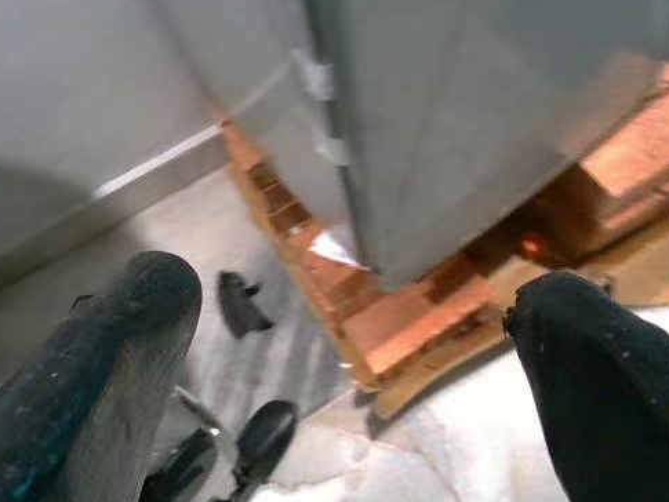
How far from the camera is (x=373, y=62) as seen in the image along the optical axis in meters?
0.341

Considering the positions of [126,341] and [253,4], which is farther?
[253,4]

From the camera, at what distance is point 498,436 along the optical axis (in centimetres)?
72.8

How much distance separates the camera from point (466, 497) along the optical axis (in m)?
0.704

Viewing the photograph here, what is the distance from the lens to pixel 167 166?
36.73 inches

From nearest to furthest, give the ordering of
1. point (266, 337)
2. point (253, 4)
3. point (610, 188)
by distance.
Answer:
point (253, 4) → point (610, 188) → point (266, 337)

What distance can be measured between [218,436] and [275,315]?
1.112ft

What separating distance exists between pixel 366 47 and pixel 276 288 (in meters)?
0.575

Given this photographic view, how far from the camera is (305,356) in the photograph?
0.814 m

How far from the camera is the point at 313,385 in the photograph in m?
0.793

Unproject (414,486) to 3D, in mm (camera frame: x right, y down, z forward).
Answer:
(103, 304, 719)

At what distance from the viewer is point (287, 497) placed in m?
0.735

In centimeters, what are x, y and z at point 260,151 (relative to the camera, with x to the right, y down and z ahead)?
(-9.8, -13.2, 73.8)

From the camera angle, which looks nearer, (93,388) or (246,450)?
(93,388)

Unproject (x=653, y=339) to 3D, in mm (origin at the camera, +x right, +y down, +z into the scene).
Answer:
(41, 11, 73)

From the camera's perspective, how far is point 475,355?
767 millimetres

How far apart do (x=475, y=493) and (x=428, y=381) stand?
153 mm

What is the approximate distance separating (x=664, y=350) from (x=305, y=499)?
0.737 meters

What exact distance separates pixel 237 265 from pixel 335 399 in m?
0.266

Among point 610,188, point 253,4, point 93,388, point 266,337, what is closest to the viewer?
point 93,388

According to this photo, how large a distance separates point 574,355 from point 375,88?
301mm

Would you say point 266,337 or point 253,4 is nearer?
point 253,4

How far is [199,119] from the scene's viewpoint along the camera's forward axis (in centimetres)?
91.3
